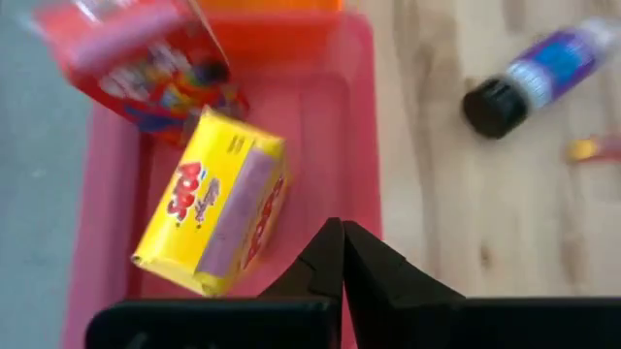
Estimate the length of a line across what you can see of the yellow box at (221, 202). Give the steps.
True span ≈ 7.1 cm
Opposite edges: (181, 285), (257, 130)
Apparent span = √((257 - 181)² + (285 - 130)²) = 173 px
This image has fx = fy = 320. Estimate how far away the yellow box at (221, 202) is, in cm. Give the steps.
Distance = focal length × true span / apparent span = 320 × 7.1 / 173 = 13.1 cm
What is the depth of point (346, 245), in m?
0.087
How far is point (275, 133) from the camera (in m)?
0.267
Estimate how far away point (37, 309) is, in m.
0.246
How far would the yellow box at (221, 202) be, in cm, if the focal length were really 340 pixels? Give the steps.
Distance = focal length × true span / apparent span = 340 × 7.1 / 173 = 14.0 cm
